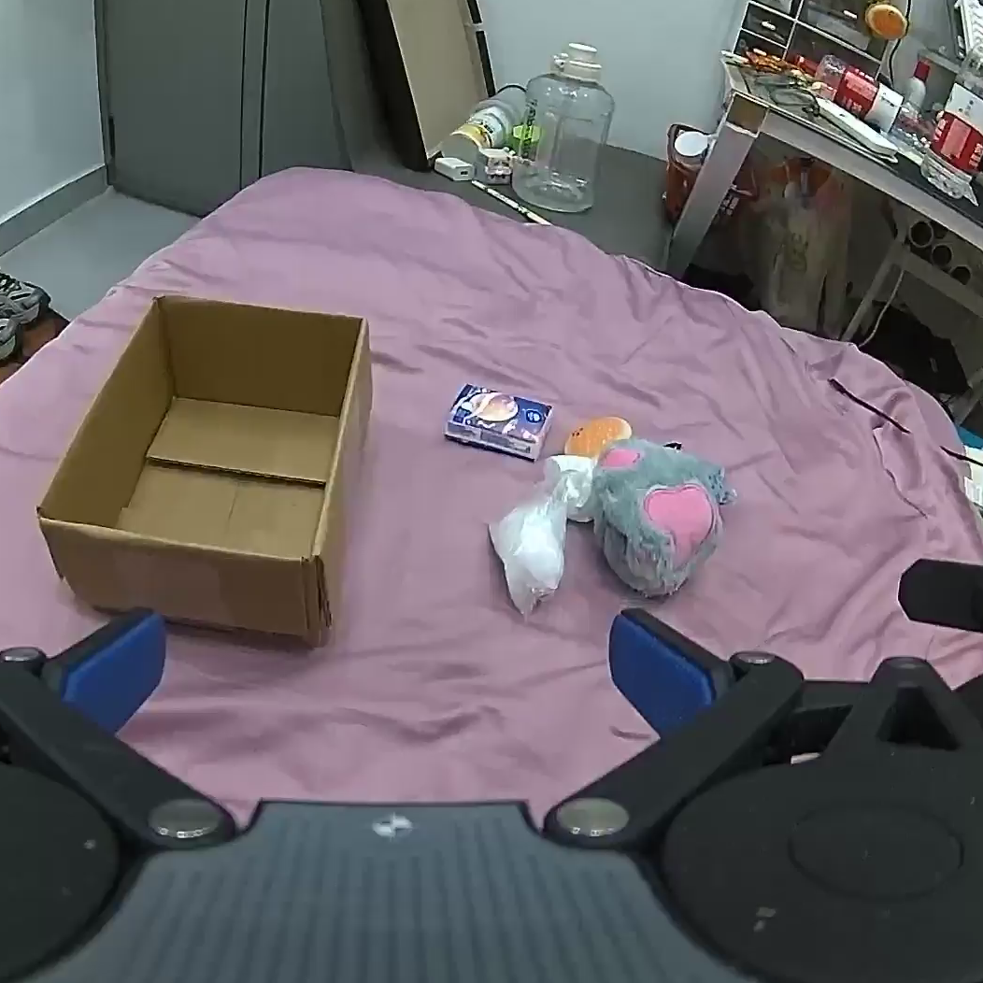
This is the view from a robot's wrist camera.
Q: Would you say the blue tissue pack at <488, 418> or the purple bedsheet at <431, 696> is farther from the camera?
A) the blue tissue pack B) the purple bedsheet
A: A) the blue tissue pack
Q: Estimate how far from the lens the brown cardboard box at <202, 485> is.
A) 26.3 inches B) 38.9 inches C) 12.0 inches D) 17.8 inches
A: D) 17.8 inches
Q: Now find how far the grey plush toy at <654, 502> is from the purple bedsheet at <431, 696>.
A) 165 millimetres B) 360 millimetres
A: A) 165 millimetres
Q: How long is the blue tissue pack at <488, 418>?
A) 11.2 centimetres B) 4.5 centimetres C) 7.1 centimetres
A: C) 7.1 centimetres
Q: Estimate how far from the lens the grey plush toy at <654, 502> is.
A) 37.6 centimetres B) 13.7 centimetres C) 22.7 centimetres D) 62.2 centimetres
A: A) 37.6 centimetres
